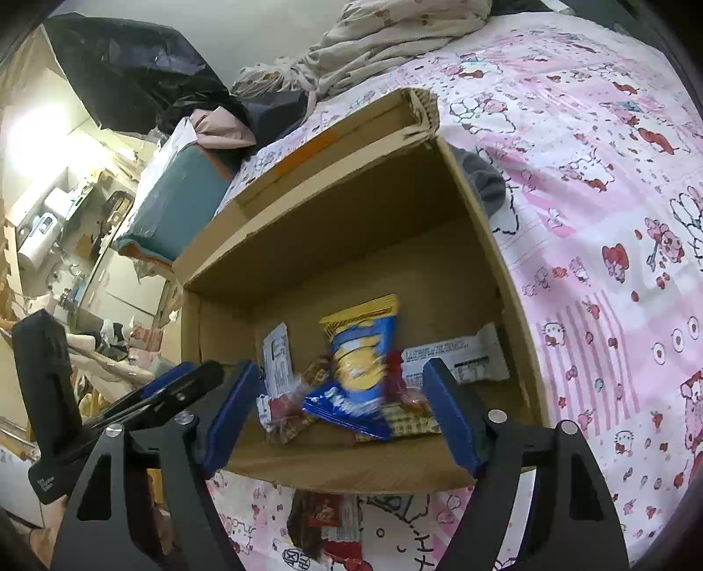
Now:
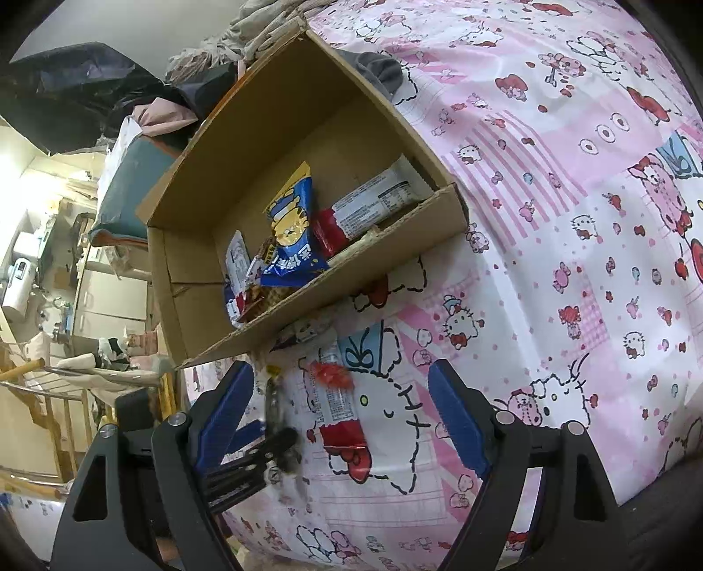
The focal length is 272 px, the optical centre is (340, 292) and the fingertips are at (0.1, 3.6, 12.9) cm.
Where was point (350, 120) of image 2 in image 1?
[446, 249]
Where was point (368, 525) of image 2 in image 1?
out of view
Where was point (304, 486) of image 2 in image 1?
out of view
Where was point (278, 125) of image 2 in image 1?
[366, 231]
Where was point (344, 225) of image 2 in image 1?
[409, 380]
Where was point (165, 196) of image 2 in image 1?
[212, 268]
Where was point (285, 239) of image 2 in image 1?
[351, 380]
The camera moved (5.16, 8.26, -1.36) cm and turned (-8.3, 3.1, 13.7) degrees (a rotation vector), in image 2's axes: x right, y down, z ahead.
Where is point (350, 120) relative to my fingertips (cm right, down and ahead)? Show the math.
Match in image 1: (446, 249)
Lens distortion: too large to triangulate
Depth by eye ≈ 23.0 cm
Right of the camera ≈ 1.0 cm
Down from the camera ≈ -17.1 cm
Offset = (right, down, depth) - fingertips = (1.0, -17.1, 23.0) - (0.1, 3.6, 12.9) = (0.9, -20.7, 10.1) cm
If I closed now, would that point be between the fingertips? no
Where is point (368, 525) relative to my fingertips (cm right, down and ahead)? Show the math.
Match in image 1: out of view, so can't triangulate
Depth by eye ≈ 16.3 cm
Right of the camera ≈ 2.4 cm
Down from the camera ≈ 19.4 cm
Offset = (right, down, depth) - fingertips = (2.4, 19.4, 16.3) - (0.1, 3.6, 12.9) = (2.3, 15.8, 3.4) cm
If I closed now, would that point be between the fingertips? no
